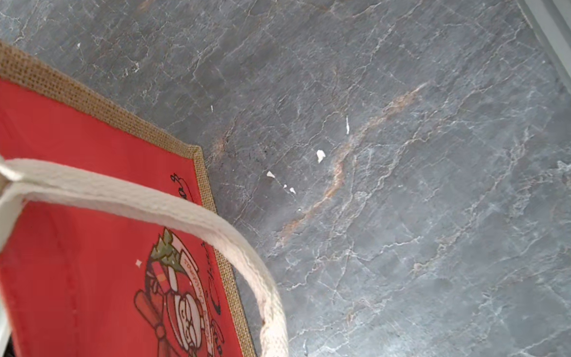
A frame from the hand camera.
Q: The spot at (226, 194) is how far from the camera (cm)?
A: Roughly 31.4 cm from the viewpoint.
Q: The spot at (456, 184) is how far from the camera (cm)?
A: Roughly 30.5 cm from the viewpoint.
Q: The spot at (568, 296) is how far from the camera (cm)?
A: Roughly 29.3 cm from the viewpoint.
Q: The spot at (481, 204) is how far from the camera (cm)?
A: Roughly 30.3 cm from the viewpoint.
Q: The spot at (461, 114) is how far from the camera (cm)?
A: Roughly 31.1 cm from the viewpoint.
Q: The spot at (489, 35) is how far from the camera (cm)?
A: Roughly 31.7 cm from the viewpoint.
